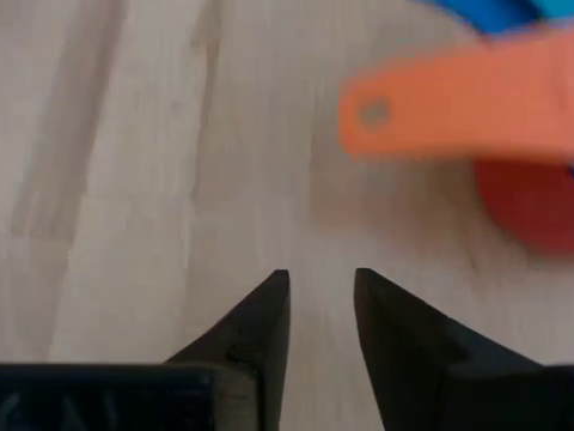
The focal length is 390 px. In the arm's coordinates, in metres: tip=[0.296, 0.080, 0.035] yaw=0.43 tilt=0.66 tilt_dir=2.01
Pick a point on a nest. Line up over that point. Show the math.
Nest: at (547, 208)
Spot straight below the gripper: (309, 298)
Offset right in the image ≈ 0.077 m
Offset up in the image ≈ 0.027 m
Image right, in the arm's axes = (cos(yaw), sin(yaw)) = (cos(0.43), sin(0.43)) = (0.909, 0.417)
Image up, in the arm's axes = (-sin(yaw), cos(yaw)) = (-0.417, 0.909)
Move = offset right × image right + offset up × image up = 0.077 × (0.909, 0.417) + 0.027 × (-0.417, 0.909) = (0.059, 0.057) m
Target = tip + move = (0.296, 0.080) + (0.059, 0.057) = (0.355, 0.137) m
Length of the move = √(0.059² + 0.057²) = 0.082 m
Lined up to begin with (within 0.02 m)? 0.082 ≥ 0.02, so no
